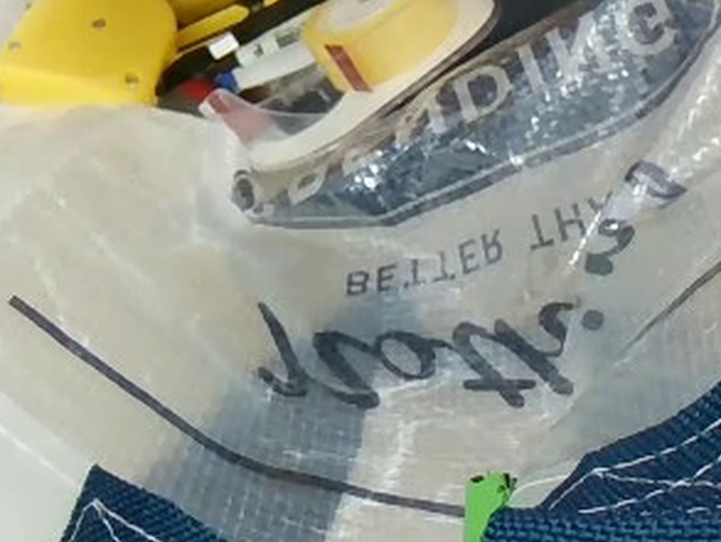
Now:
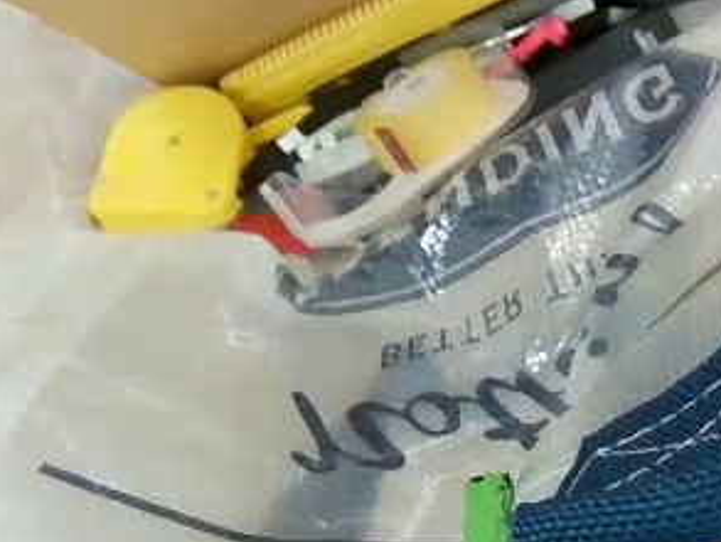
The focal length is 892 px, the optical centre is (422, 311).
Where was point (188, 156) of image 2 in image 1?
[111, 40]
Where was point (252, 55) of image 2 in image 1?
out of view
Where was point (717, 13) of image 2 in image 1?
out of view
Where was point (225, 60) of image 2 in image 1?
out of view
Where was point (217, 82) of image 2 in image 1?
out of view
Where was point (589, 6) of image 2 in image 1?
out of view
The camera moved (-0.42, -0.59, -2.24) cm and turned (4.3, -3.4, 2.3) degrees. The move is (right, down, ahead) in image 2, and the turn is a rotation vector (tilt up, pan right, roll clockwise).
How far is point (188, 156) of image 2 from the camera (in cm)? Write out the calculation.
Match in image 1: (111, 40)
Lens distortion: too large to triangulate
Depth by eye ≈ 32.4 cm
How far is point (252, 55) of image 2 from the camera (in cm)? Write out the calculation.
Match in image 1: out of view, so can't triangulate
Depth by eye ≈ 33.2 cm
